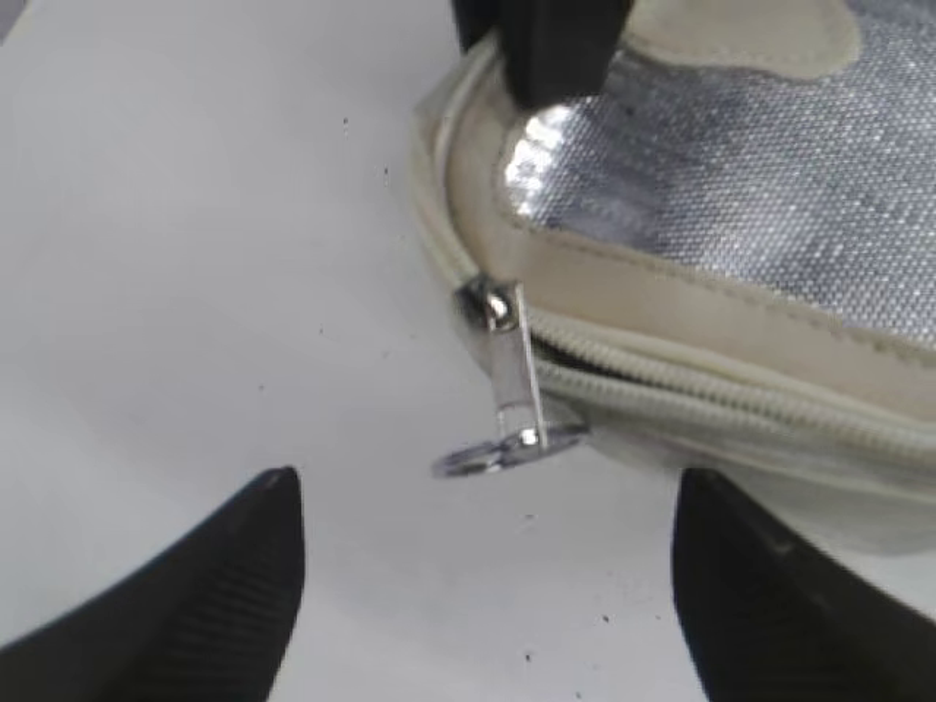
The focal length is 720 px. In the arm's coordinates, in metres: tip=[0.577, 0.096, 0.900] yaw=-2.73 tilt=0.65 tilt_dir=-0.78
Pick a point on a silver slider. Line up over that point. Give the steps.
Silver slider: at (490, 310)
Where the gripper would land: (583, 517)
Error right in the picture ≈ 0.002 m
Error up in the picture ≈ 0.038 m
Picture right, in the arm's axes = (cos(yaw), sin(yaw)) = (cos(-2.73), sin(-2.73)) = (-0.916, -0.400)
Picture up, in the arm's axes = (-sin(yaw), cos(yaw)) = (0.400, -0.916)
Move = error right * picture right + error up * picture up = 0.002 * (-0.916, -0.400) + 0.038 * (0.400, -0.916) = (0.013, -0.036) m
Target = tip + move = (0.577, 0.096) + (0.013, -0.036) = (0.590, 0.060) m
Length of the move = sqrt(0.013^2 + (-0.036)^2) = 0.038 m
Lined up before the move (within 0.02 m)? 0.038 >= 0.02, so no
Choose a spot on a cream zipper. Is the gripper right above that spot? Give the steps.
Cream zipper: at (702, 386)
Where the gripper would land: (583, 517)
Error right in the picture ≈ 0.036 m
Error up in the picture ≈ 0.025 m
Picture right, in the arm's axes = (cos(yaw), sin(yaw)) = (cos(-2.73), sin(-2.73)) = (-0.916, -0.400)
Picture up, in the arm's axes = (-sin(yaw), cos(yaw)) = (0.400, -0.916)
Move = error right * picture right + error up * picture up = 0.036 * (-0.916, -0.400) + 0.025 * (0.400, -0.916) = (-0.023, -0.037) m
Target = tip + move = (0.577, 0.096) + (-0.023, -0.037) = (0.554, 0.059) m
Length of the move = sqrt((-0.023)^2 + (-0.037)^2) = 0.044 m
Lined up (within 0.02 m)? 0.044 >= 0.02, so no
